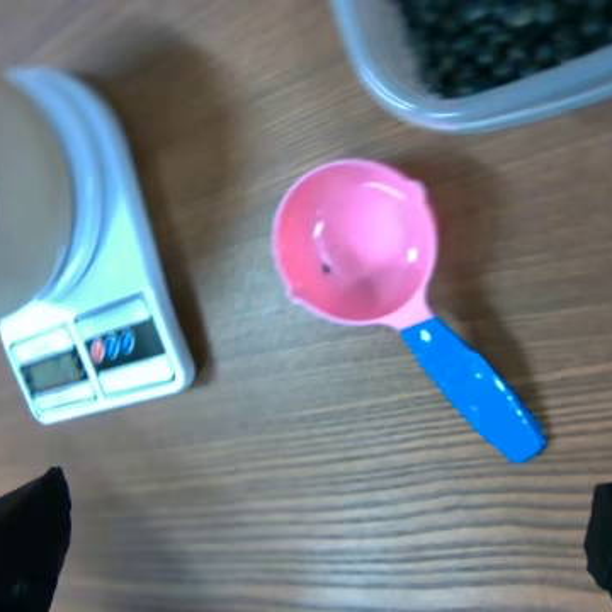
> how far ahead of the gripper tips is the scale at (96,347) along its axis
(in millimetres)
234
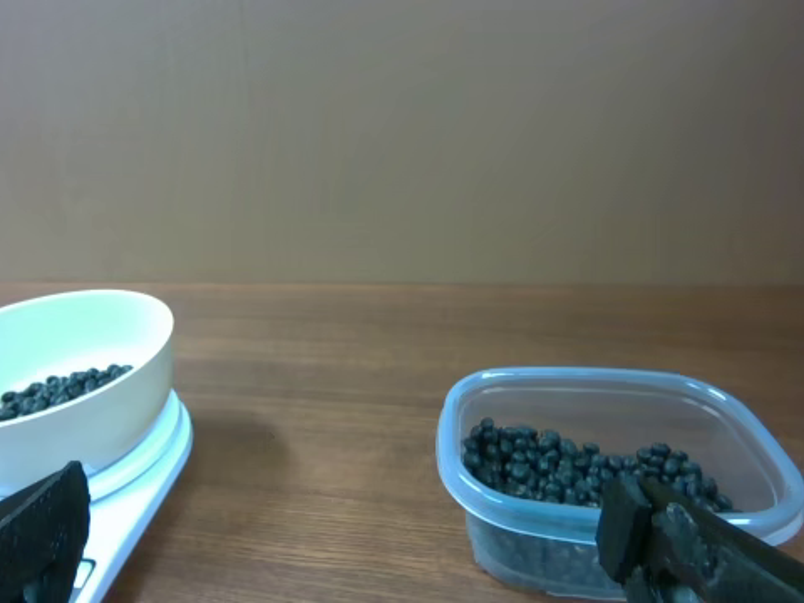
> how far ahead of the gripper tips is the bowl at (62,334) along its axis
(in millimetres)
287
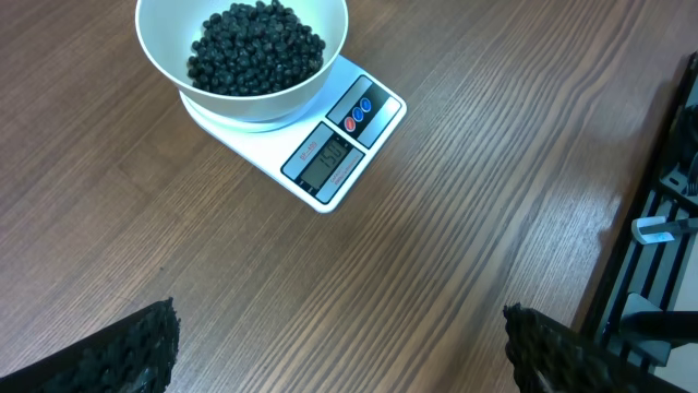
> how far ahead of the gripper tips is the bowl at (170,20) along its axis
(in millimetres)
273
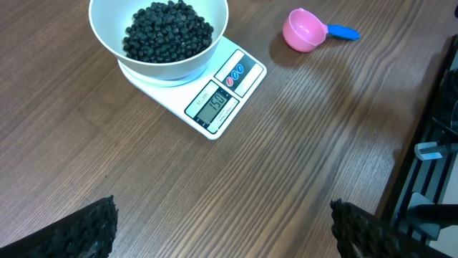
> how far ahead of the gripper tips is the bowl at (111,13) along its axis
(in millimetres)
273
